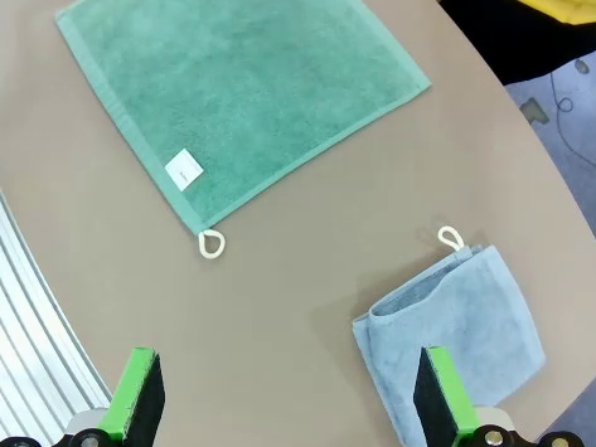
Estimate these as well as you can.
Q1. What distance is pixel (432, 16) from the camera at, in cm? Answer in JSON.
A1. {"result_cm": 55.3}

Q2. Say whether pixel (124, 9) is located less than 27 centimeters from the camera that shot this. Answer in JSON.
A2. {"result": false}

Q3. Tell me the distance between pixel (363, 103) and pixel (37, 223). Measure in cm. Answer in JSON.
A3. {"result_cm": 39.3}

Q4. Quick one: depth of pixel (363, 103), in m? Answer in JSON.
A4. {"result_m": 0.514}

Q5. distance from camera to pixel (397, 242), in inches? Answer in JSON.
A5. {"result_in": 19.3}

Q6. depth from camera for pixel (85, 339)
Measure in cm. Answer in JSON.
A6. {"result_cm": 43.1}

